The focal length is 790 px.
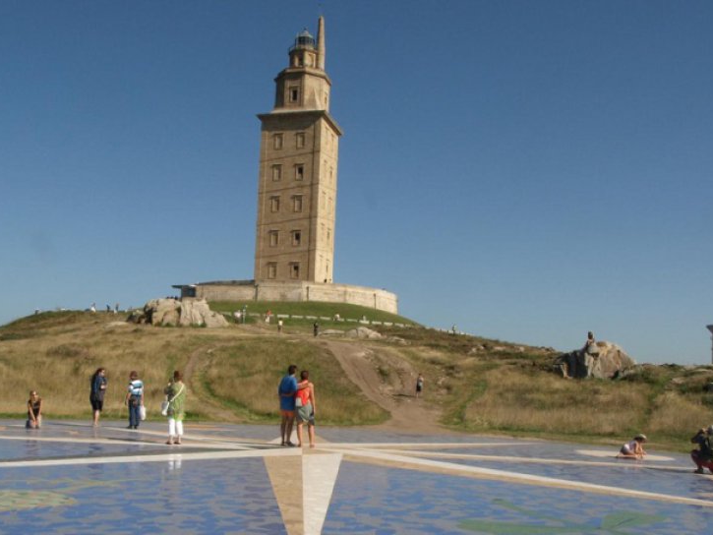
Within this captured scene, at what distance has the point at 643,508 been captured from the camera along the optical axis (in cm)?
1262

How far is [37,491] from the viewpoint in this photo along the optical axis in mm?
11595

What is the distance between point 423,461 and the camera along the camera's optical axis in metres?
17.5

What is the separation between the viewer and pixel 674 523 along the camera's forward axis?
11.5m

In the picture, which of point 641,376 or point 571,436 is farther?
point 641,376

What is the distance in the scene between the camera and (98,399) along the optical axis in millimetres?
23338

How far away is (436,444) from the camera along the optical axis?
907 inches

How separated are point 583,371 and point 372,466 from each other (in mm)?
26765

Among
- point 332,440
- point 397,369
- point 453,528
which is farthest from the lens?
point 397,369

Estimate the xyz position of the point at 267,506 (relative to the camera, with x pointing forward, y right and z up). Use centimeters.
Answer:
(1101, -123, -334)

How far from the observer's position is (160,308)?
56626 mm

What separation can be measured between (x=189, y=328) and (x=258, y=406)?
815 inches

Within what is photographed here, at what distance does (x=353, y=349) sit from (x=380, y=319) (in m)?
27.2

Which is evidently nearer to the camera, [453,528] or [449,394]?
[453,528]

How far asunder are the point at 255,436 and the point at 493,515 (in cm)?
1239

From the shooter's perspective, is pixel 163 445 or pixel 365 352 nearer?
pixel 163 445

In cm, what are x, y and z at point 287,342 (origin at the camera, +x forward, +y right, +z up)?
(4630, -404, -441)

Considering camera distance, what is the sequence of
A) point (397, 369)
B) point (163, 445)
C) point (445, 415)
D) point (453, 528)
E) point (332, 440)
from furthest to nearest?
point (397, 369) > point (445, 415) > point (332, 440) > point (163, 445) > point (453, 528)

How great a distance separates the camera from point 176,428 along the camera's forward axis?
1948 centimetres

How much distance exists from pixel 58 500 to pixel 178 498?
1655 millimetres

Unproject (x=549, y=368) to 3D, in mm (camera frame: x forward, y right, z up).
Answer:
(42268, 10186, -5342)

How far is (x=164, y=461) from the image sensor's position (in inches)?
614

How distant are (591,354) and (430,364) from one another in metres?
8.76
